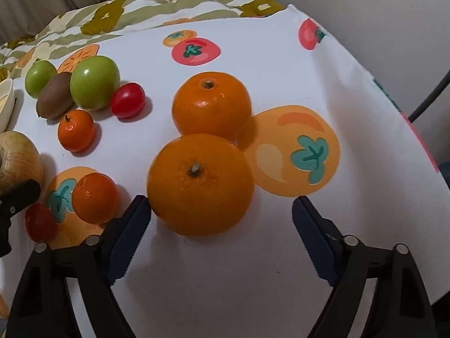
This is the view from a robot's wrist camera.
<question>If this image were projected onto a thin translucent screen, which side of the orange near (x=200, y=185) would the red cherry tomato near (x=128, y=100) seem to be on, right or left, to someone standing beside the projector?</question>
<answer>left</answer>
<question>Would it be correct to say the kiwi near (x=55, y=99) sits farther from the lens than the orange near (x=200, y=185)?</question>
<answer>yes</answer>
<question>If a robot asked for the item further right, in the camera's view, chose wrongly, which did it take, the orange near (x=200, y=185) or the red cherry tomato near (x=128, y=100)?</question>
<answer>the red cherry tomato</answer>
